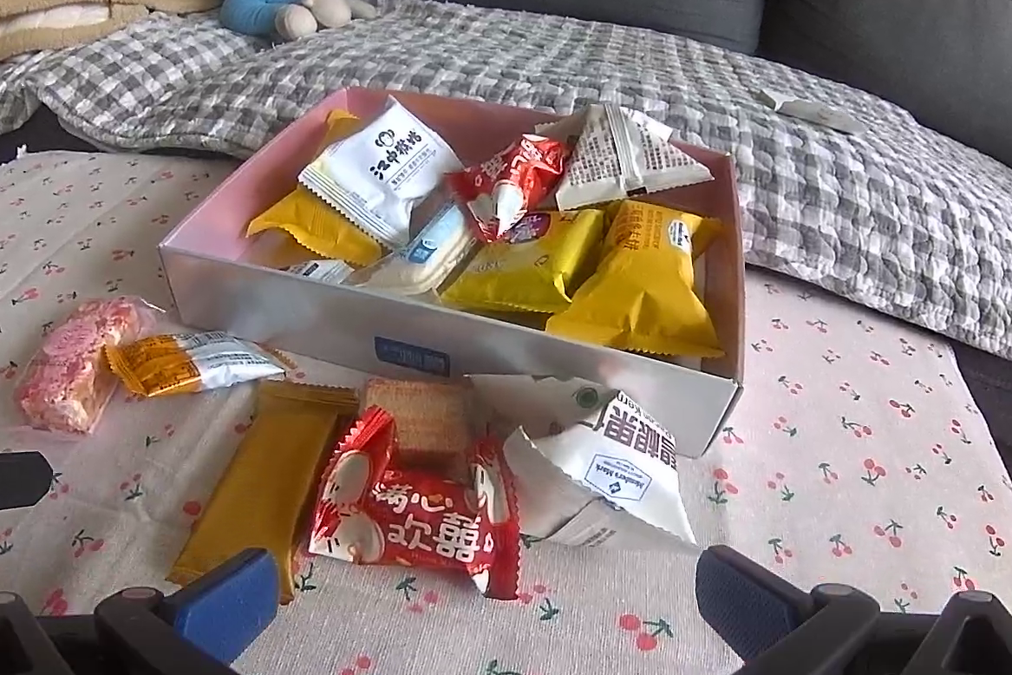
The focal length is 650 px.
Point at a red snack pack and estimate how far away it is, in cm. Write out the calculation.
Position in the image: (499, 190)
Edges: (468, 210), (567, 158)
Size in pixels = sqrt((567 - 468)^2 + (210 - 158)^2) = 112 px
True size ≈ 5.6 cm
Depth = focal length * true size / size in pixels = 650 * 5.6 / 112 = 32.5 cm
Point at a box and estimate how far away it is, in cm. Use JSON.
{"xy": [220, 276], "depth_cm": 25.7}
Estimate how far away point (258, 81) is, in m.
0.450
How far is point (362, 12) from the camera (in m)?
0.668
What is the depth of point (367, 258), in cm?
31.1
